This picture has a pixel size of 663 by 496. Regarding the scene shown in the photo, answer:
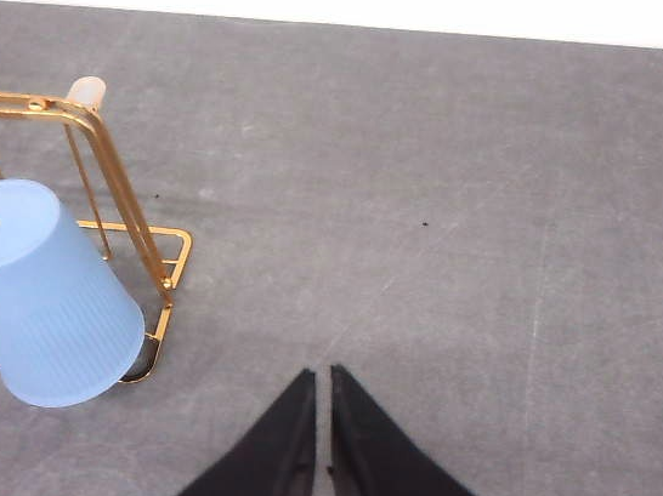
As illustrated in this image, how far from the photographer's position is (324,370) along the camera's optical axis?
366 millimetres

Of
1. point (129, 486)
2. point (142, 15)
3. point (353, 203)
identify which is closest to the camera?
point (129, 486)

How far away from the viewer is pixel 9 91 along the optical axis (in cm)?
54.5

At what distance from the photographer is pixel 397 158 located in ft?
1.629

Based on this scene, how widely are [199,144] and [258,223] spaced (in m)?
0.113

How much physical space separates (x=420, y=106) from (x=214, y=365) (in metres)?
0.327

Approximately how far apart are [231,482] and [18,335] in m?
0.228

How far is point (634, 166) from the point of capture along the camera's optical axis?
1.625 feet

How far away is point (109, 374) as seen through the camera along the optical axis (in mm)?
308

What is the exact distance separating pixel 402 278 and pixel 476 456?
136mm

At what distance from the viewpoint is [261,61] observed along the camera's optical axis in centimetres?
58.5

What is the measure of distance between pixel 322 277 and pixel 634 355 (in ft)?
0.727

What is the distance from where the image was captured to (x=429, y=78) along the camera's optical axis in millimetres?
572

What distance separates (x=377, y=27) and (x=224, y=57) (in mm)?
178

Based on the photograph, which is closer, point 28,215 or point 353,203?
point 28,215

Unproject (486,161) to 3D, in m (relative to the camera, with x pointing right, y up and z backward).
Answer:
(0.139, 0.077, -0.496)

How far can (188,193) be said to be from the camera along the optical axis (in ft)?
1.522

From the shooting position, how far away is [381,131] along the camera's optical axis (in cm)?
51.9

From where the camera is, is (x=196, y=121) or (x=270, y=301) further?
(x=196, y=121)

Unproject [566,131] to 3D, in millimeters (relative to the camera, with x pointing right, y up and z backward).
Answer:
(221, 109, -524)

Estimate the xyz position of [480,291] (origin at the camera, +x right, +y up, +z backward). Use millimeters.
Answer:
(110, -32, -408)

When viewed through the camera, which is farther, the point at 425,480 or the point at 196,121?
the point at 196,121

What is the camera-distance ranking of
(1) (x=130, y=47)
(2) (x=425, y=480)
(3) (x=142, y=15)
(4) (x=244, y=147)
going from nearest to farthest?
1. (2) (x=425, y=480)
2. (4) (x=244, y=147)
3. (1) (x=130, y=47)
4. (3) (x=142, y=15)
